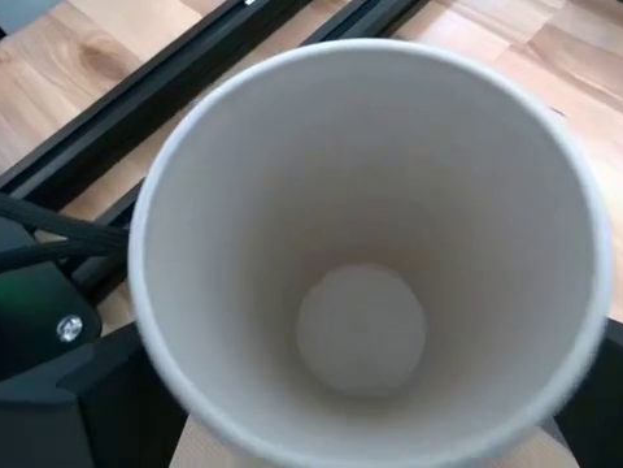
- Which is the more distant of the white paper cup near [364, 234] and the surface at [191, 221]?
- The white paper cup near [364, 234]
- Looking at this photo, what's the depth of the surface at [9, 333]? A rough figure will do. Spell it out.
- Seventeen centimetres
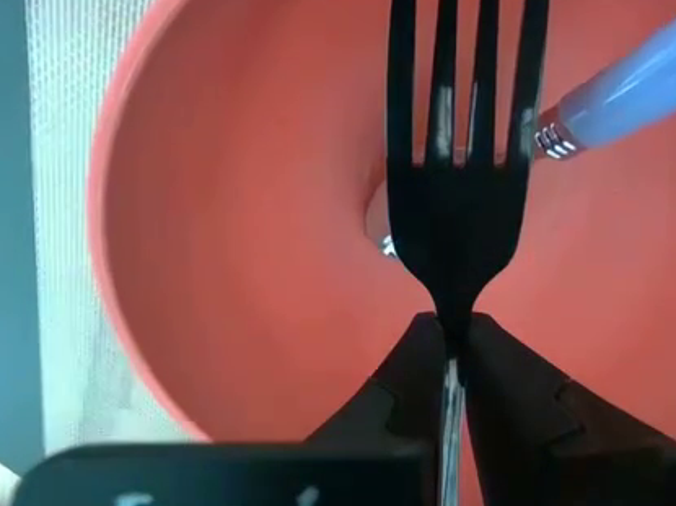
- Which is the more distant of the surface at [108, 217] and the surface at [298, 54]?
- The surface at [298, 54]
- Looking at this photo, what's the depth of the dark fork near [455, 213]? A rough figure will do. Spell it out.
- Ten centimetres
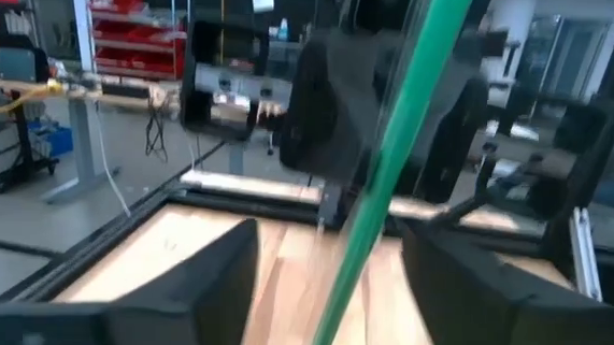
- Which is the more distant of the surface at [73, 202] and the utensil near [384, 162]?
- The surface at [73, 202]
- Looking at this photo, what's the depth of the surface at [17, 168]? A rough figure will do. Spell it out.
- Two hundred sixty-eight centimetres
